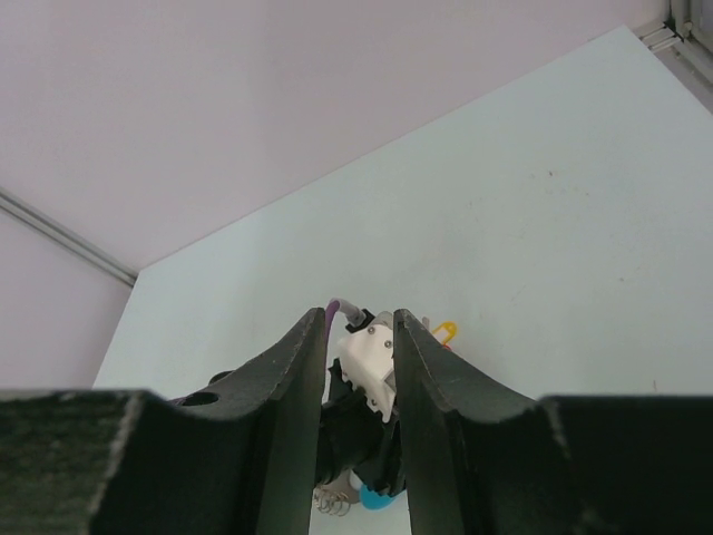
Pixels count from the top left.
Prompt: i need the depth for the surface at <30, 237>
[centimetres] Roughly is fine.
Response: 91

Prompt: i need the depth for the surface at <351, 300>
[centimetres] Roughly is fine.
Response: 61

Prompt: i need the depth for the surface at <469, 298>
[centimetres] Roughly is fine.
Response: 51

Prompt: i need the depth for the surface at <116, 343>
[centimetres] Roughly is fine.
Response: 93

Prompt: i need the depth for the surface at <17, 164>
[centimetres] Roughly is fine.
Response: 83

